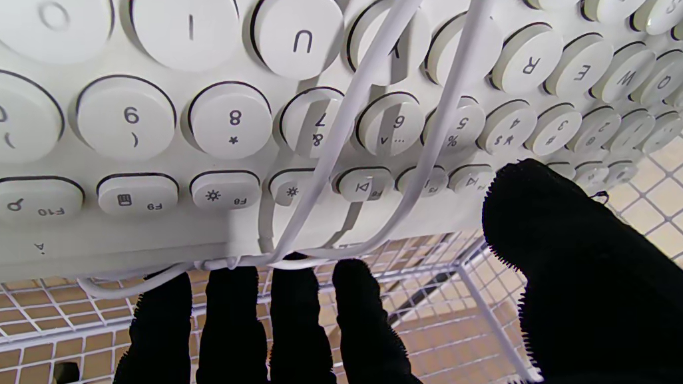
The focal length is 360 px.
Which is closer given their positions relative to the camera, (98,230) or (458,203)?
(98,230)

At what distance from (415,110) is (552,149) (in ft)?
0.164

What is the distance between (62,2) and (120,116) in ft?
0.058

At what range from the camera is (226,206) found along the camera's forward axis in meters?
0.083

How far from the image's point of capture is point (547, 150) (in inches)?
4.06

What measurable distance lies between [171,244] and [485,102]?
8.3 centimetres

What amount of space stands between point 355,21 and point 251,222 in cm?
5.2

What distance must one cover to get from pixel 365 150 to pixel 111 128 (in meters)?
0.051

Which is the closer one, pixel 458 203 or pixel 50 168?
pixel 50 168

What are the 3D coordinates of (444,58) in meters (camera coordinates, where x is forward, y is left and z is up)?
(0.073, -0.020, 0.026)

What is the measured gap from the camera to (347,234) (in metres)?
0.107

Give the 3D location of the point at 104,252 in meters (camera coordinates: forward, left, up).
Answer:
(0.083, 0.056, -0.014)

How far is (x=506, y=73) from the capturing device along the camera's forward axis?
0.080 m

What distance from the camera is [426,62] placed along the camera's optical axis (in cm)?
7.5

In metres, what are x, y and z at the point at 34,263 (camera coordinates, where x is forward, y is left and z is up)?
(0.079, 0.070, -0.016)

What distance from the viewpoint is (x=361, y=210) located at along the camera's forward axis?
10.0 centimetres

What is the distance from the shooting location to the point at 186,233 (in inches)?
3.40

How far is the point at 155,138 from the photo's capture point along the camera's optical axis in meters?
0.064

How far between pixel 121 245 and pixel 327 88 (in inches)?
2.36

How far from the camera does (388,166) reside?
0.304 ft
